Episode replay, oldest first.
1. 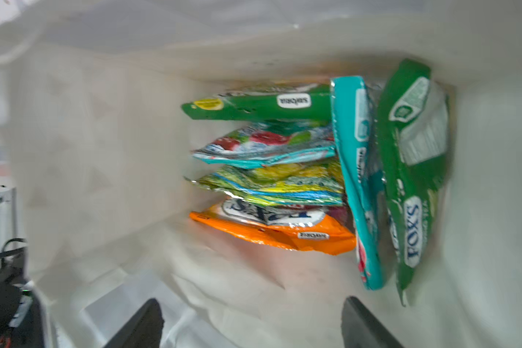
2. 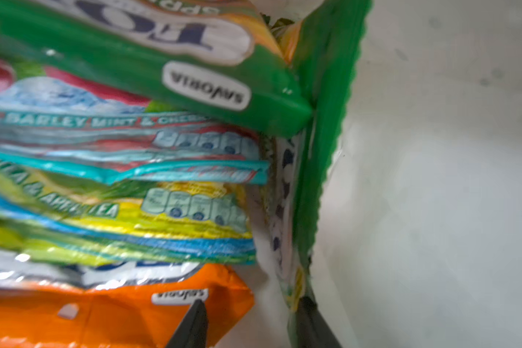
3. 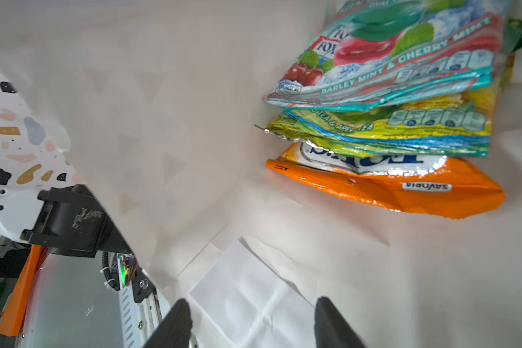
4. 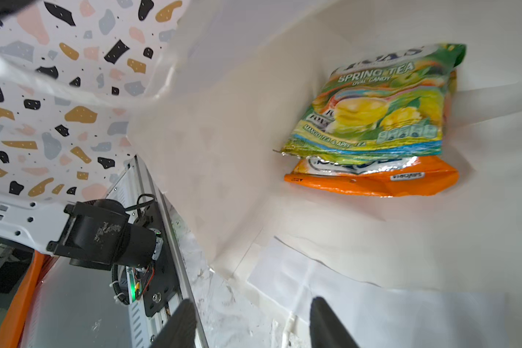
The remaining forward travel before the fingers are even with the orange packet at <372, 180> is 5 inches.
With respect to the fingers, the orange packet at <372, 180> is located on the right.
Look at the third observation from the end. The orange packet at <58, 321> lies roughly 3 inches from the fingertips.
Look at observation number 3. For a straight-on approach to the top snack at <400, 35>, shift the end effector 4 inches right and 3 inches up.
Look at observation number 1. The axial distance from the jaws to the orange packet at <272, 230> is 4 inches.
